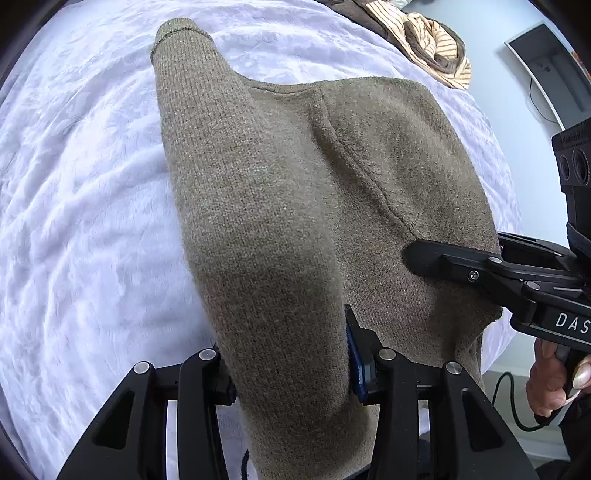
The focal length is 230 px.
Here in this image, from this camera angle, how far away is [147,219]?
0.198 meters

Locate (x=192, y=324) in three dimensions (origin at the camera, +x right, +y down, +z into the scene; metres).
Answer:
(-0.103, 0.073, 0.199)

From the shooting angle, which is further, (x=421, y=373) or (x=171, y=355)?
(x=171, y=355)

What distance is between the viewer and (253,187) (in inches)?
2.77

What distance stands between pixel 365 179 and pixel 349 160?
2.1 centimetres

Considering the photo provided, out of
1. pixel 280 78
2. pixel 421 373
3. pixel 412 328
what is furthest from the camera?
pixel 280 78

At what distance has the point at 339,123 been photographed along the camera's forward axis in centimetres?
17.2

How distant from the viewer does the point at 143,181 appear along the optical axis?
200 millimetres

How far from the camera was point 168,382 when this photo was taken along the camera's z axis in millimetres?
61

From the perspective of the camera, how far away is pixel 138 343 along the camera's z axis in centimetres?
18.0

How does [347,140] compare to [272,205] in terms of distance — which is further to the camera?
[347,140]

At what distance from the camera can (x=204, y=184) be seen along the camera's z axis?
0.071 meters

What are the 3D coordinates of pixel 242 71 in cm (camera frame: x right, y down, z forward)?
(-7.8, -25.2, 24.1)

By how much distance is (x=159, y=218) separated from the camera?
0.661 feet

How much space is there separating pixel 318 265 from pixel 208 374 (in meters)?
0.054

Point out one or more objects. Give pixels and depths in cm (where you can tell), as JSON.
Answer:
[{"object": "olive knitted sweater", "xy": [281, 207], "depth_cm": 7.1}, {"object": "pale bedspread", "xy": [74, 222]}]

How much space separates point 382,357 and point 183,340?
7.78 inches

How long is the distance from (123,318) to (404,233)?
0.280 m
